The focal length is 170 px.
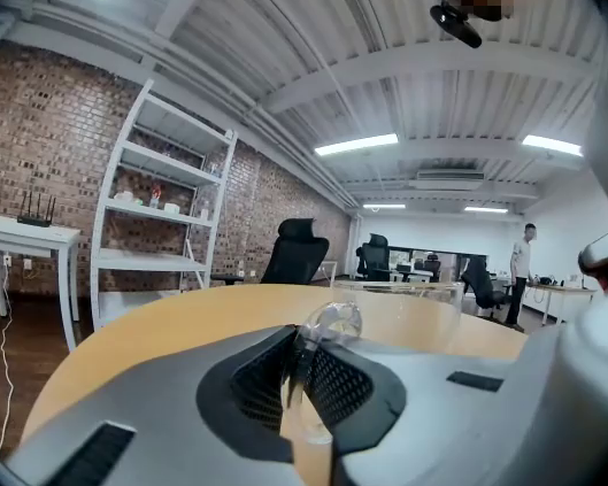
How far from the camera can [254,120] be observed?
199.5cm

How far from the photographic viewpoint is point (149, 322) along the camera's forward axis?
0.802 ft

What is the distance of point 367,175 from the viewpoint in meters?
4.122

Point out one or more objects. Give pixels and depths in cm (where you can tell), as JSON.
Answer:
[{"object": "standing person", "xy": [523, 259]}, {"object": "clear glass", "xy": [333, 317]}, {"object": "black office chair", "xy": [300, 248], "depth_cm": 110.2}]

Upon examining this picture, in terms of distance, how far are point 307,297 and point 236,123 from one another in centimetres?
262.3

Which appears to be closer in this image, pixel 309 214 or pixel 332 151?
pixel 332 151

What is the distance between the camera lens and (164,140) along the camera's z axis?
1374 millimetres

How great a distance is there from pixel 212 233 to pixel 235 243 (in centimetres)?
92.1

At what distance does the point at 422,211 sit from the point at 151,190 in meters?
5.878

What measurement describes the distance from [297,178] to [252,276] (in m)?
2.158

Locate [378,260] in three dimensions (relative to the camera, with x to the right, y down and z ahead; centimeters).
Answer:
(96.2, 22.8, 215.0)

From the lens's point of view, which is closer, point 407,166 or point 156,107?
point 156,107

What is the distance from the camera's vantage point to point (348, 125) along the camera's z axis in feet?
8.050

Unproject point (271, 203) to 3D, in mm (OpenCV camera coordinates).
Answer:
(-562, -683, 2953)

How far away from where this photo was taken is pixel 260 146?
2544 millimetres

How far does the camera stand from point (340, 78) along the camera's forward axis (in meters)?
1.371

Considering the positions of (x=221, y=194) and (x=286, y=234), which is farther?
(x=221, y=194)

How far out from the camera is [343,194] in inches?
186.07
